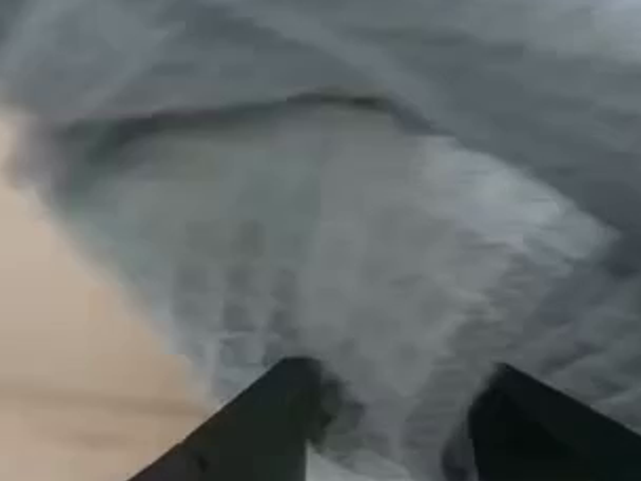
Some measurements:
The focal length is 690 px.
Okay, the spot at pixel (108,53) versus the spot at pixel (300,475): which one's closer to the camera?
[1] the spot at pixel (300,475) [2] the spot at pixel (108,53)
[1] the spot at pixel (300,475)
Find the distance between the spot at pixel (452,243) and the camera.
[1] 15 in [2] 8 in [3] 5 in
[3] 5 in
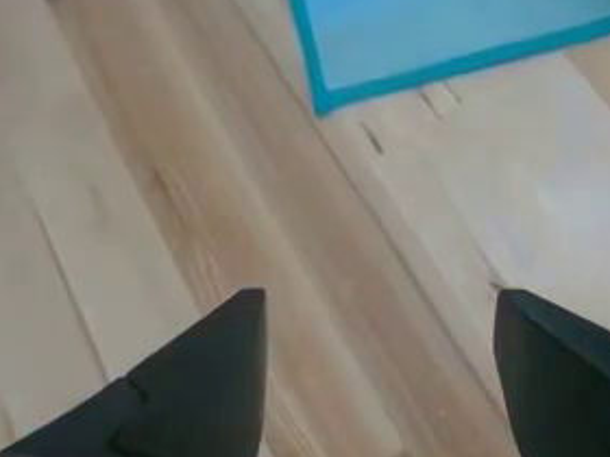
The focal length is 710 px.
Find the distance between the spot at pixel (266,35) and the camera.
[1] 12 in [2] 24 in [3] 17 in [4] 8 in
[1] 12 in
